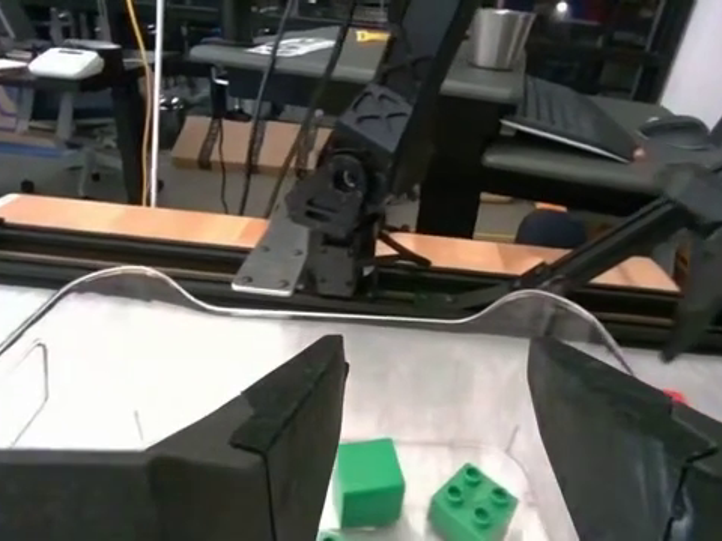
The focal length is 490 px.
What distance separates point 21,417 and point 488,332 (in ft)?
1.042

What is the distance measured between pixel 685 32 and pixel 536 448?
301.8 cm

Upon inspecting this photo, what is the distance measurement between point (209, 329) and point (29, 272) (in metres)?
0.165

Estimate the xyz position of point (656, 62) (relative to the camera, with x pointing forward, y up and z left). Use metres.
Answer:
(2.720, 1.195, -1.695)

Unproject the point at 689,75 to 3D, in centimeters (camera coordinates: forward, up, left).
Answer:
(239.6, 98.8, -166.6)

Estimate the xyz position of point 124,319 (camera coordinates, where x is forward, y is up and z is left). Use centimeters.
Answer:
(37.3, -3.7, 17.9)

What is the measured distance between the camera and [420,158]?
13.11 inches

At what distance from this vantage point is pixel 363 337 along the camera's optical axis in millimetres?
372

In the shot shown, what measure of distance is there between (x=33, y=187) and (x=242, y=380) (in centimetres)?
264.6

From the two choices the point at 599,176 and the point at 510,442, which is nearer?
the point at 510,442

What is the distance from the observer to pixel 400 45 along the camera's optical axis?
1.046 feet

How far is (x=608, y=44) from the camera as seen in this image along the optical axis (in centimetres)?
289.8

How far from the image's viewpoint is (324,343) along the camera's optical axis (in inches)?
3.92

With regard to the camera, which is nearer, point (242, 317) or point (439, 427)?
point (439, 427)

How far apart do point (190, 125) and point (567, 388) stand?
3221 mm

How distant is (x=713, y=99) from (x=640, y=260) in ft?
7.558

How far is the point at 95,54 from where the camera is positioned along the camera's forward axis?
4.992 ft

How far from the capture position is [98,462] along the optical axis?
0.037 meters

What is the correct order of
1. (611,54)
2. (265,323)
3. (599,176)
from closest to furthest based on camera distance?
(265,323) → (599,176) → (611,54)

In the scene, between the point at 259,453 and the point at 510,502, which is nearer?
the point at 259,453

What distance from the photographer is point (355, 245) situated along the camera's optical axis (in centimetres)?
36.8

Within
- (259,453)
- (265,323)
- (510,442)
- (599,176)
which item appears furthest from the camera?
(599,176)

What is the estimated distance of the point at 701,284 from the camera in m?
0.262
